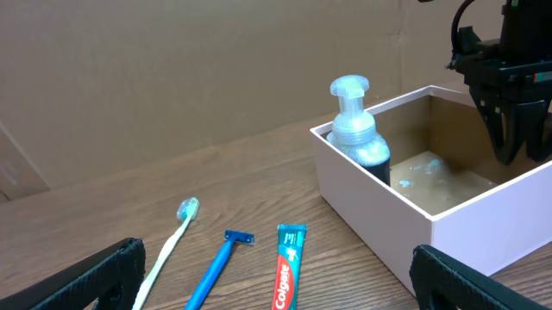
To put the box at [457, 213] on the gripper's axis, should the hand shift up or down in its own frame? Down
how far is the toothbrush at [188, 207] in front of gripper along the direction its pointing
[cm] ~26.8 centimeters
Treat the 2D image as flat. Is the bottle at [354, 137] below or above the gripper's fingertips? Above
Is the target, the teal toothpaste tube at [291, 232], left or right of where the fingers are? Right
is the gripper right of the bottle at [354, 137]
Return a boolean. False
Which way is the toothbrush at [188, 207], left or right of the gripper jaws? Left
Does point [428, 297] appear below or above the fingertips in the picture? Below
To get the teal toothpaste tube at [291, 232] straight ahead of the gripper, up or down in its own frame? Down
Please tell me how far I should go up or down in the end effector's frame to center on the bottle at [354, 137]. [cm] Down: 3.0 centimeters
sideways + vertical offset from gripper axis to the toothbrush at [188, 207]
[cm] Left: 13.2 centimeters and down: 18.0 centimeters
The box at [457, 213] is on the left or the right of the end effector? Right
